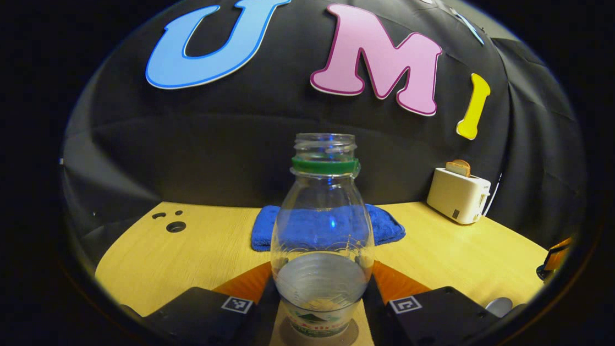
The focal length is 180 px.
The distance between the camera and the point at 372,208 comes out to 429 mm.
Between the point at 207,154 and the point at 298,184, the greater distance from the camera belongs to the point at 207,154.
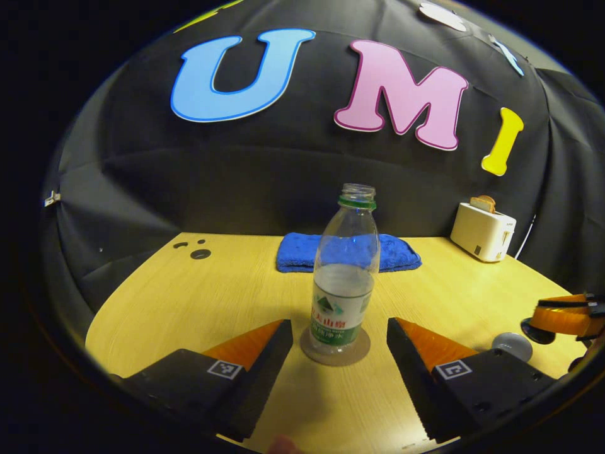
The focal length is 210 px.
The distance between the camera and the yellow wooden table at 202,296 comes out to 311 mm.
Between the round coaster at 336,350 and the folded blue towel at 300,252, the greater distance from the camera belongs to the folded blue towel.
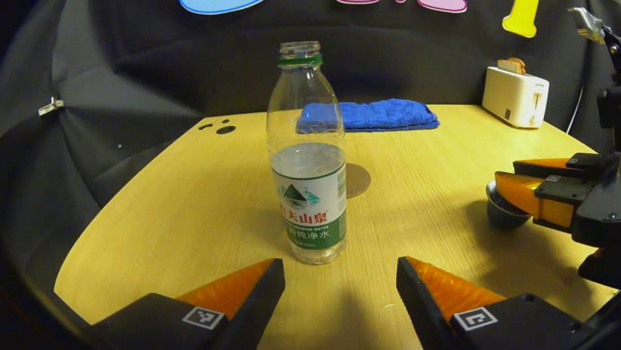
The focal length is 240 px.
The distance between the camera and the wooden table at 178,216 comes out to 319 mm.
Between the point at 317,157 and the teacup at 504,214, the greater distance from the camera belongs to the teacup at 504,214.
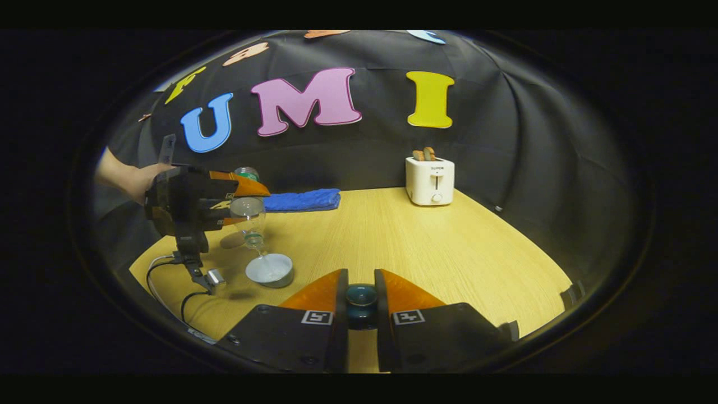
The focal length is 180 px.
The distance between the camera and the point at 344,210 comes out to 602 mm.
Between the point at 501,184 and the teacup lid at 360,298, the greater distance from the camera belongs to the point at 501,184.
